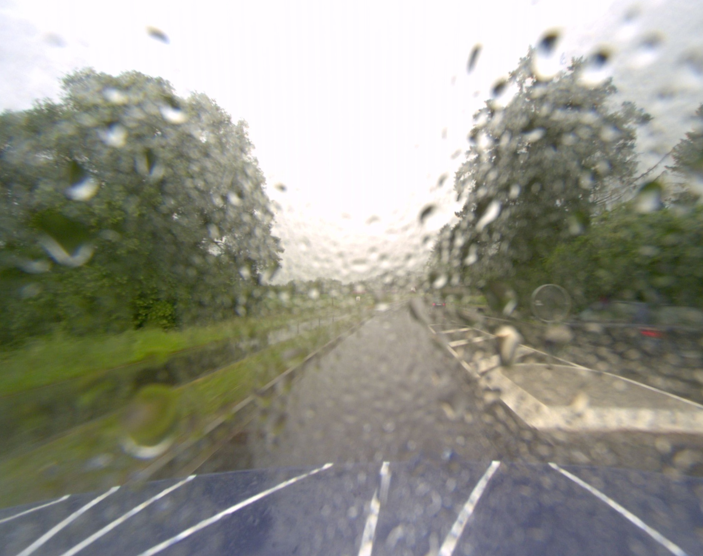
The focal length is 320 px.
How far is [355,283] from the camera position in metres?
35.6

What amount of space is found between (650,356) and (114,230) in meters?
24.3

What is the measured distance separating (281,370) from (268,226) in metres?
24.5

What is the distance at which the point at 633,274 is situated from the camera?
11473 millimetres

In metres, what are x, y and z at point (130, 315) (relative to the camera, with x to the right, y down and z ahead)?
(-12.77, 2.28, 20.56)

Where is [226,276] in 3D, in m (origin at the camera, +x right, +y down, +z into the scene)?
(-8.39, -0.02, 23.48)

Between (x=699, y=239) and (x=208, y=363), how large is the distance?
86.3 feet

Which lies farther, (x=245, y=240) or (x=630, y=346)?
(x=245, y=240)

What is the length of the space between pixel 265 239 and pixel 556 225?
915 inches

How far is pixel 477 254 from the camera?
34.9 meters

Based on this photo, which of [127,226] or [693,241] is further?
[127,226]

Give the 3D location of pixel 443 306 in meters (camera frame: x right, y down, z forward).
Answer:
(8.95, 2.73, 30.05)

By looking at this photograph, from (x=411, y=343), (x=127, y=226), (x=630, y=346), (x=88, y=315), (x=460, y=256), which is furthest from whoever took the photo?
(x=460, y=256)

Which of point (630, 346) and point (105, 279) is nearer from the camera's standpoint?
point (630, 346)

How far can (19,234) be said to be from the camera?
25.5 m

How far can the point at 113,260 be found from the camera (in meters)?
22.0

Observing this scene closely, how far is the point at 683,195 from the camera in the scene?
27.8 metres

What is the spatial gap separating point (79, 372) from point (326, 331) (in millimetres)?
7613

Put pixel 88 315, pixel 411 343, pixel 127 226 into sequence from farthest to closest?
1. pixel 127 226
2. pixel 88 315
3. pixel 411 343

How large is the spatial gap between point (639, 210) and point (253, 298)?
2771cm

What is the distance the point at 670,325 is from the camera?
5.37m

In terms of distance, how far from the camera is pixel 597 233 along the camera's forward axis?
15.7 m

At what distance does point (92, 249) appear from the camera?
22210 millimetres
